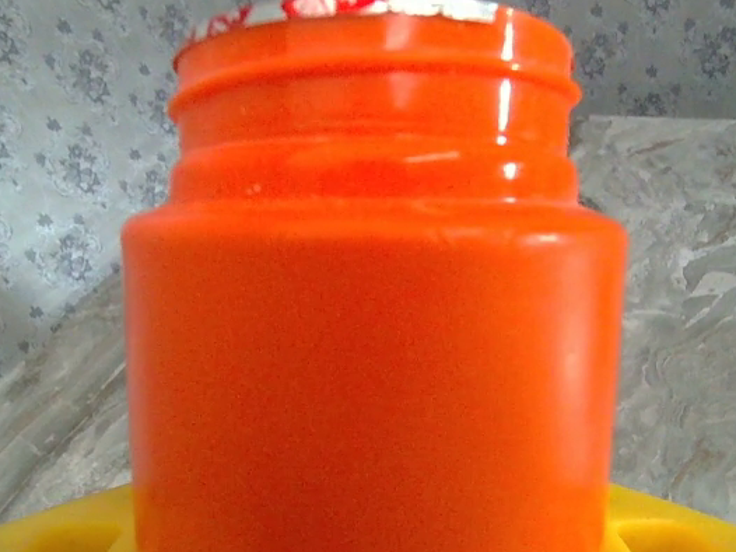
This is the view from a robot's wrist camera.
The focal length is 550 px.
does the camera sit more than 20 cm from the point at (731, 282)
Yes
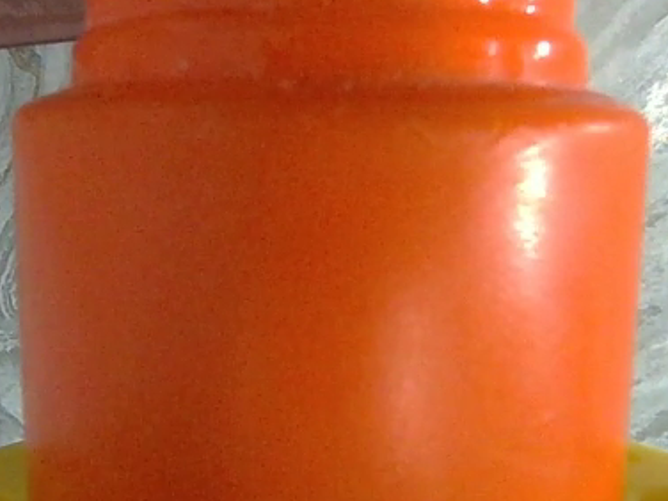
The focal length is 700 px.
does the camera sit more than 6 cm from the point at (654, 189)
Yes
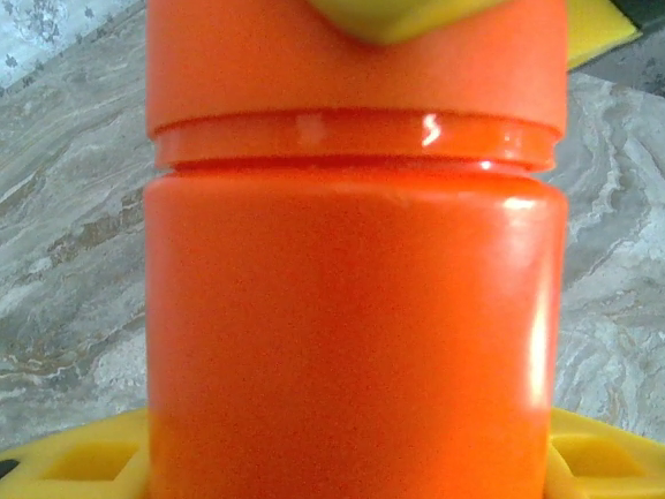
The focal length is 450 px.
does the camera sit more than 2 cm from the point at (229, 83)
Yes
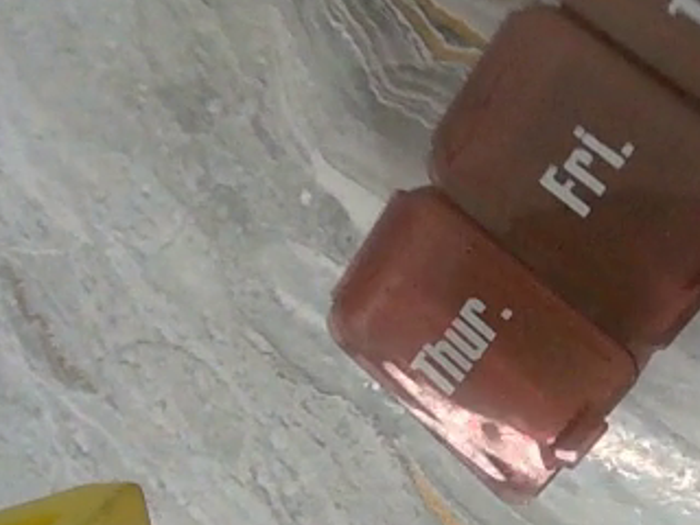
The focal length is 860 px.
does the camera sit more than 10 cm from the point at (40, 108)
Yes
